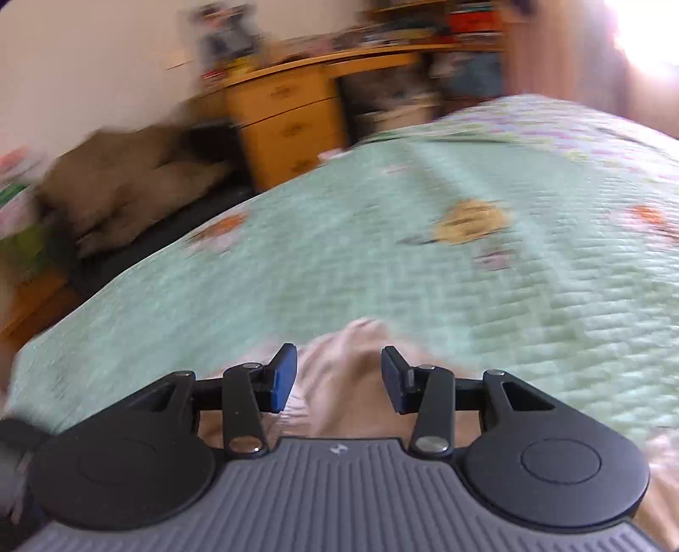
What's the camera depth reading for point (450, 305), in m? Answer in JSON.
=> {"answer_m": 0.250}
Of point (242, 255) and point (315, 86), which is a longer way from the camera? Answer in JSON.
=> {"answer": "point (315, 86)"}
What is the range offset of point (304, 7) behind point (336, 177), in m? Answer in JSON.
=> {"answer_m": 0.710}
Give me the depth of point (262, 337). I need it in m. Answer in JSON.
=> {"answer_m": 0.224}
